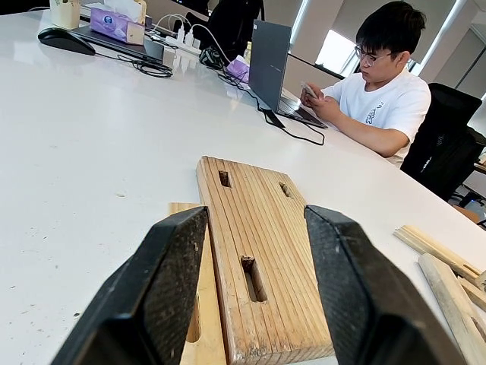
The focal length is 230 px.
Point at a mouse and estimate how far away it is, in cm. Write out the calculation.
Location: (67, 39)
Endpoints: (65, 50), (69, 31)
Span in pixels = √((69 − 65)² + (50 − 31)²) = 19 px
True span ≈ 4.3 cm
Depth = focal length × true span ÷ span in pixels = 230 × 4.3 ÷ 19 = 52.1 cm
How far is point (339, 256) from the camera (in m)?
0.068
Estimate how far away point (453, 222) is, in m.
0.535
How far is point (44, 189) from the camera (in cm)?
19.3
